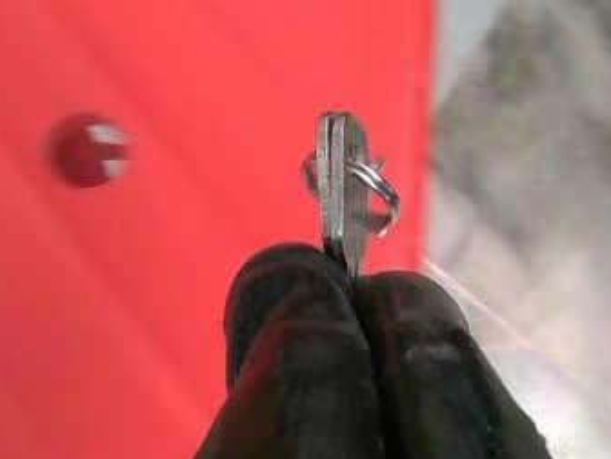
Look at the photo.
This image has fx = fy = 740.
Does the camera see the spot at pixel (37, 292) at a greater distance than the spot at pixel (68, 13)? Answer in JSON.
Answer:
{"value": false}
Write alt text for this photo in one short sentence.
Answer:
Two black gripper fingers hold small silver keys on a ring above a red surface.
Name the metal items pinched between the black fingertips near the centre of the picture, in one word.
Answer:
Keys
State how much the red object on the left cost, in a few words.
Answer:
Can't tell from the photo.
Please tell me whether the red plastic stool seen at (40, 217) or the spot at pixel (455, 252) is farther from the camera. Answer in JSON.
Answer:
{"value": "spot at pixel (455, 252)"}
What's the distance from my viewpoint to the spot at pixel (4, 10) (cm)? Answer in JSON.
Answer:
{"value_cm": 30.7}
